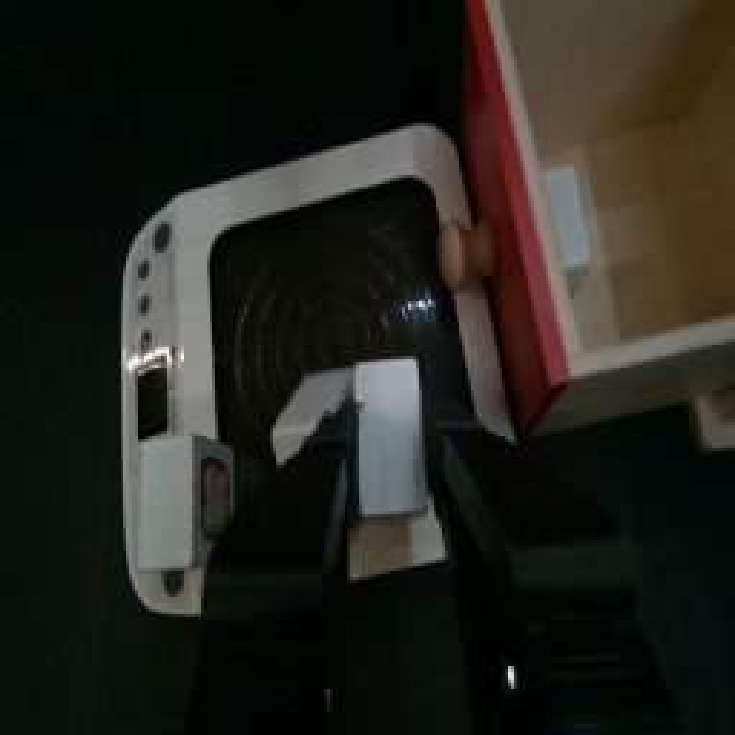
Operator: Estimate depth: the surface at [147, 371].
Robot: 8.7 in
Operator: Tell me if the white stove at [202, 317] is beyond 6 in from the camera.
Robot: yes
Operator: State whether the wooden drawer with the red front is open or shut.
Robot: The wooden drawer is open.
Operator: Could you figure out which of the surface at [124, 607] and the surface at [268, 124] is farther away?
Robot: the surface at [268, 124]
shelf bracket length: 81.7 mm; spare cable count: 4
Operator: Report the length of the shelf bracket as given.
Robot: The shelf bracket is 81.7 mm long.
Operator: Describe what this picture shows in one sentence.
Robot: A black gripper holds a white block above a white toy stove with a dark ringed top, next to a red-fronted wooden drawer with a pale block inside and other white blocks on the stove.
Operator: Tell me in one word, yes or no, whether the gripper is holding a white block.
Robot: Yes
